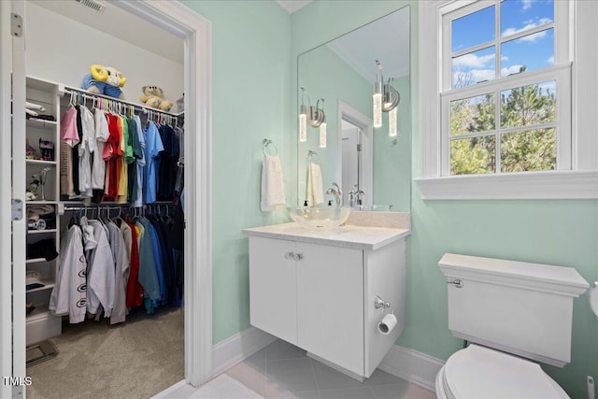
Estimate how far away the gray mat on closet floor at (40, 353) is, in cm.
183.8
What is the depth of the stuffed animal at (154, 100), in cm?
276.8
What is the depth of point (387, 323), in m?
1.22
